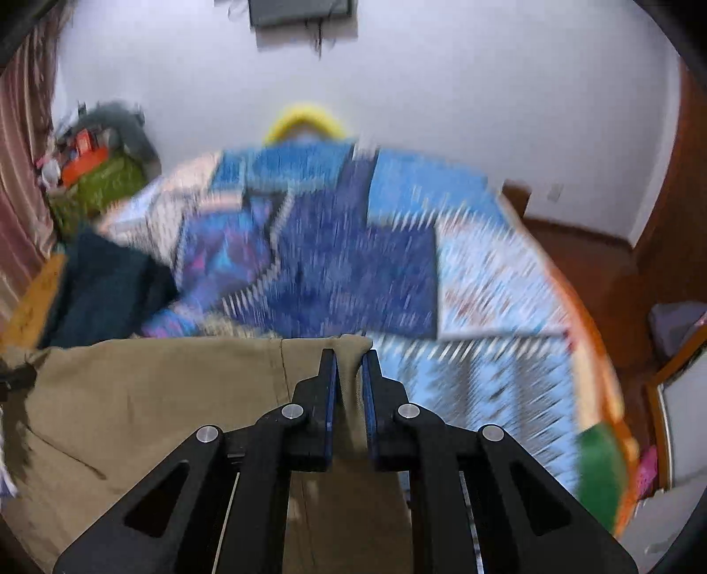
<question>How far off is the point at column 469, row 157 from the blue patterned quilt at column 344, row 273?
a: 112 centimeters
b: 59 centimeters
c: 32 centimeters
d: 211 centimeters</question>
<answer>a: 112 centimeters</answer>
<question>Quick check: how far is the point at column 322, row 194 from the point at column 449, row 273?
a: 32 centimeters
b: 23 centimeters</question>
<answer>b: 23 centimeters</answer>
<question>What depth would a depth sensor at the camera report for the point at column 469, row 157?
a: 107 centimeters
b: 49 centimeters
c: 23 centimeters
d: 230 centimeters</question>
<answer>a: 107 centimeters</answer>
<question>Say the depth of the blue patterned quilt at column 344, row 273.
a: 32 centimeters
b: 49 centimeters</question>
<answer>a: 32 centimeters</answer>
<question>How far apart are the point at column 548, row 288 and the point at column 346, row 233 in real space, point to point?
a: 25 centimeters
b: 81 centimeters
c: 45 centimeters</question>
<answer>a: 25 centimeters</answer>
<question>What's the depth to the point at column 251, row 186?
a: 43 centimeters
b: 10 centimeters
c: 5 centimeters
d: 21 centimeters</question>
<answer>a: 43 centimeters</answer>
